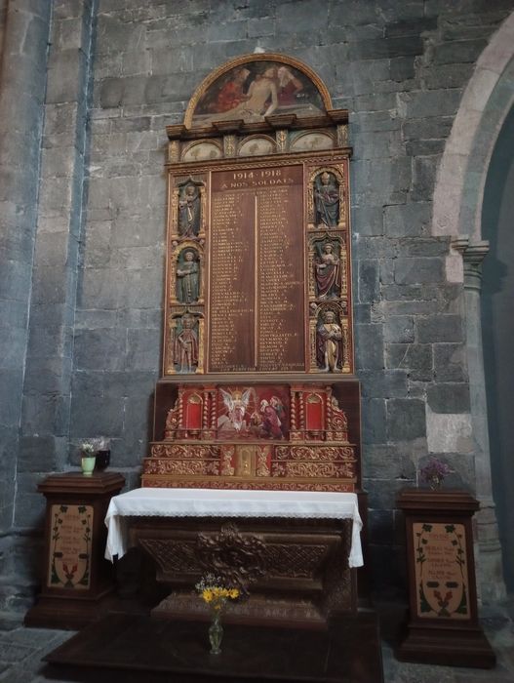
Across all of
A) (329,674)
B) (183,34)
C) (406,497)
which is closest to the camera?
(329,674)

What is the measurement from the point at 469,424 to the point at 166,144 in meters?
4.02

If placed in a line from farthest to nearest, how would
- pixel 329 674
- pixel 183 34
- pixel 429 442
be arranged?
pixel 183 34
pixel 429 442
pixel 329 674

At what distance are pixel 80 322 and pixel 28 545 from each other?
2146 mm

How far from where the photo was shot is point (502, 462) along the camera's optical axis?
17.7 feet

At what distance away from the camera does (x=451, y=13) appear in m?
5.59

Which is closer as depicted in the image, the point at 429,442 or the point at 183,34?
the point at 429,442

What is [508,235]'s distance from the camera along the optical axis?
5672 mm

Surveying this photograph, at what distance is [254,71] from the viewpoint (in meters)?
5.86

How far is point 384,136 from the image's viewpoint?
5.54 m

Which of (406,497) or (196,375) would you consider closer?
(406,497)

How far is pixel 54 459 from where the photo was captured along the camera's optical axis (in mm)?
5352

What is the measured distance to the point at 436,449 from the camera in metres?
4.99

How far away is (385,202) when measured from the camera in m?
5.43

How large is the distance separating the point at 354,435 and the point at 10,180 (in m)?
4.11

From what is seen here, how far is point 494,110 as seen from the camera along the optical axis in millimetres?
5375

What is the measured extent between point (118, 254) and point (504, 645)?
4714 mm

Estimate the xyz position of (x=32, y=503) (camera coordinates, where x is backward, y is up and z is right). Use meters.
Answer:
(-5.36, -1.51, -2.08)

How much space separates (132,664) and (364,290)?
3.51 m

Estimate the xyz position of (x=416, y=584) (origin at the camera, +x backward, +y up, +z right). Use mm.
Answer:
(-4070, -1717, 1128)

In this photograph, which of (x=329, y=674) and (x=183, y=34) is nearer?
(x=329, y=674)

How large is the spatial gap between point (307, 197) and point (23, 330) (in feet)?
9.93

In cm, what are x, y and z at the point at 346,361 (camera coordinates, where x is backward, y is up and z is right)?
(-514, -18, 80)
